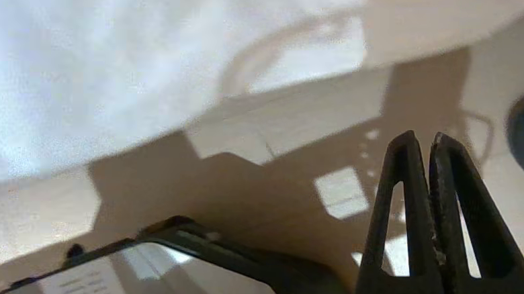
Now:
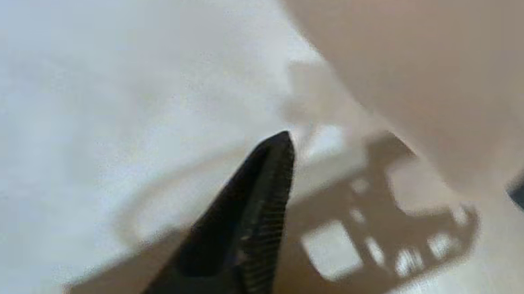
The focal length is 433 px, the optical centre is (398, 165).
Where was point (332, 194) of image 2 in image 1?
[347, 139]
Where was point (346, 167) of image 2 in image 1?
[362, 115]
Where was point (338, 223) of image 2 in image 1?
[350, 168]
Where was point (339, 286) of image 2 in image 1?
[346, 226]
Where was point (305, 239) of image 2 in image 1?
[318, 179]
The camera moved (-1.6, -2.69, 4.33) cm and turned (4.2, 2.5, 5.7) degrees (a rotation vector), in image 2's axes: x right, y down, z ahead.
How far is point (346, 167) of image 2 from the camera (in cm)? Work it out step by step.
Match in image 1: (362, 115)
Lens distortion: small
Corrected for the turn = (362, 115) rotated by (-4.2, -2.5, -5.7) degrees = (340, 151)
Disparity in y = 151 - 167 = -16 px
Pixels from centre = 151 - 165 = -14 px
Depth = (focal length * move down - pixels from centre * move ahead) / disparity = (433 * (-2.69) - (-14) * 4.33) / (-16) = (-1164.77 - (-60.62)) / (-16) = -1104.15 / (-16) = 69.0 cm
